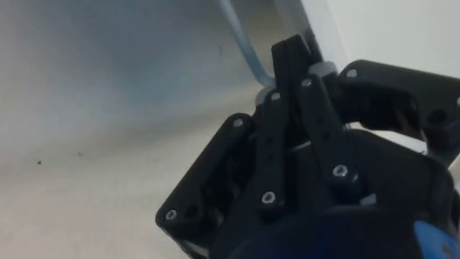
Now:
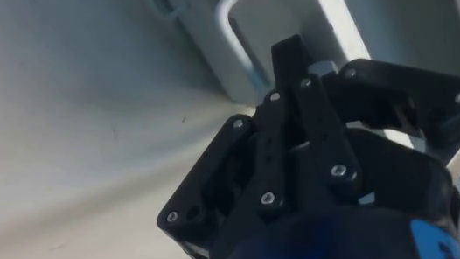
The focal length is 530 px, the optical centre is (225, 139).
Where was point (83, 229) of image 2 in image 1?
[179, 145]
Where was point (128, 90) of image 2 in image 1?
[239, 7]
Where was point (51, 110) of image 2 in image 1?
[164, 19]
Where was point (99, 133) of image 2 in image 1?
[206, 49]
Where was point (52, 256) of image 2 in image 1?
[147, 168]
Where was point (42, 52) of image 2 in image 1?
out of view
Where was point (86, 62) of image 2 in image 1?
out of view
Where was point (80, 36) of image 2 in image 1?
out of view
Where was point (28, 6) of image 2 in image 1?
out of view
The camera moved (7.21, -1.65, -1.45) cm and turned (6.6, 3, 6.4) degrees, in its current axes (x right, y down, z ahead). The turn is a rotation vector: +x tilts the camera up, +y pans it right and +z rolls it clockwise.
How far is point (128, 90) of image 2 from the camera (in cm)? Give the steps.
Match in image 1: (239, 7)
Lens distortion: small
Without the rotation = (239, 7) rotated by (-6.6, -3, -6.4) degrees = (200, 71)
Shift in x = 200 - 128 = 72 px
Pixels from centre = 200 - 225 = -25 px
Depth = (focal length * move right - pixels from centre * move ahead) / shift = (530 * 7.21 - (-25) * (-1.45)) / 72 = (3821.3 - 36.25) / 72 = 3785.05 / 72 = 52.6 cm
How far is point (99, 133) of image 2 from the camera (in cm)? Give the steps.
Match in image 1: (206, 49)
Lens distortion: small
Without the rotation = (206, 49) rotated by (-6.6, -3, -6.4) degrees = (172, 115)
Shift in x = 172 - 99 = 73 px
Pixels from centre = 172 - 225 = -53 px
Depth = (focal length * move right - pixels from centre * move ahead) / shift = (530 * 7.21 - (-53) * (-1.45)) / 73 = (3821.3 - 76.85) / 73 = 3744.45 / 73 = 51.3 cm
